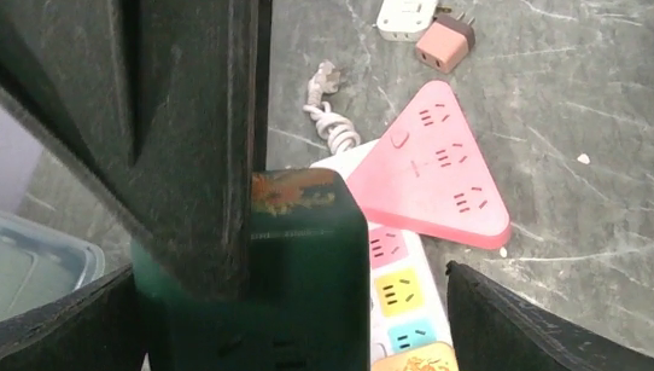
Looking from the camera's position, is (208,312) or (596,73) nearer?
(208,312)

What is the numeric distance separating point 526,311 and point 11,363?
0.300 feet

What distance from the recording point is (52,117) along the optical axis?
0.10 metres

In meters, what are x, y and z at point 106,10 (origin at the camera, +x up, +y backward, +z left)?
(0.032, -0.097, 0.041)

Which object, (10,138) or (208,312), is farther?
(10,138)

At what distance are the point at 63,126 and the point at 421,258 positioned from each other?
351mm

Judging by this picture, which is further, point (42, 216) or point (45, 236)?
point (42, 216)

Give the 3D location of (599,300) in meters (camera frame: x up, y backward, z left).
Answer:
(-0.087, -0.393, -0.207)

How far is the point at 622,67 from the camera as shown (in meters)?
0.47

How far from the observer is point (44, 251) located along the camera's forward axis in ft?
1.31

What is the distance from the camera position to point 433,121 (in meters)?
0.44

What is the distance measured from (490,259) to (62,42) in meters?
0.39

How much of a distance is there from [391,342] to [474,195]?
0.426ft

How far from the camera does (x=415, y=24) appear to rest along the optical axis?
546mm

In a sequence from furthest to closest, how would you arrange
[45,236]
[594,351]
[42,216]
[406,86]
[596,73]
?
[42,216] > [406,86] > [596,73] > [45,236] > [594,351]

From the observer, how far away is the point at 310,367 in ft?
0.41

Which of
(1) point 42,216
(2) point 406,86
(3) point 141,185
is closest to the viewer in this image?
(3) point 141,185

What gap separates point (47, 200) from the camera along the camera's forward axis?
632 millimetres

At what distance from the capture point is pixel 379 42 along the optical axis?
0.57 m

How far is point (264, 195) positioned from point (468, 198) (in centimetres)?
29.4

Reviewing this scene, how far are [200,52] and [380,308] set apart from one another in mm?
343

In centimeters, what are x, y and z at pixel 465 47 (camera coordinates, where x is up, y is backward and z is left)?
(13.3, -51.4, -13.4)

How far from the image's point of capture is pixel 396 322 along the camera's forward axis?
0.40 metres
